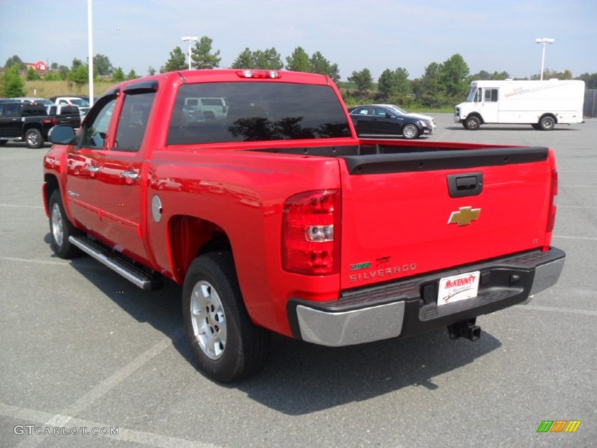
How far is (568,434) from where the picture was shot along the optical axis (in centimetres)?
312

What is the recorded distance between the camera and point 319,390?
11.9ft

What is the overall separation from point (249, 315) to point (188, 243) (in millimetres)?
866

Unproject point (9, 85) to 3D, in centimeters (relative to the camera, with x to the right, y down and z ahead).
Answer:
(-2660, -1275, 5409)

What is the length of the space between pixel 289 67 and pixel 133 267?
64395mm

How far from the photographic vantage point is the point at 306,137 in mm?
4883

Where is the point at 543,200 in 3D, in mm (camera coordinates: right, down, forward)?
(1583, -153, 3803)

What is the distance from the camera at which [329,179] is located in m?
2.83

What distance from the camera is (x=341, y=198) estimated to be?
286 centimetres

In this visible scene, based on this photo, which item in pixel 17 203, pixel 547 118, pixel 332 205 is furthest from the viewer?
pixel 547 118

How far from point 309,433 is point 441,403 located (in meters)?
0.83

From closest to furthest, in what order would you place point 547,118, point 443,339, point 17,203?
point 443,339 < point 17,203 < point 547,118

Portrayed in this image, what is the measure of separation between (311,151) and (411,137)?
2278 cm

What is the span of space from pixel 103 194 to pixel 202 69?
4.40 ft

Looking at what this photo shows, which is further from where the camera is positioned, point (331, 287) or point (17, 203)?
point (17, 203)

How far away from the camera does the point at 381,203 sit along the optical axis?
3.00 metres

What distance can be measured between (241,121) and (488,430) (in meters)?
2.78

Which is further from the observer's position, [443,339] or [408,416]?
[443,339]

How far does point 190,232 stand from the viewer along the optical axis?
3.98 meters

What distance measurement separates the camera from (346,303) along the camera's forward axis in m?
2.93

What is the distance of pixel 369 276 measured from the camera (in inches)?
120

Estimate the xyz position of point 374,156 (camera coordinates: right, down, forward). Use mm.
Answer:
(387, -345, 2984)

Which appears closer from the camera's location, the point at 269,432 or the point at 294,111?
the point at 269,432
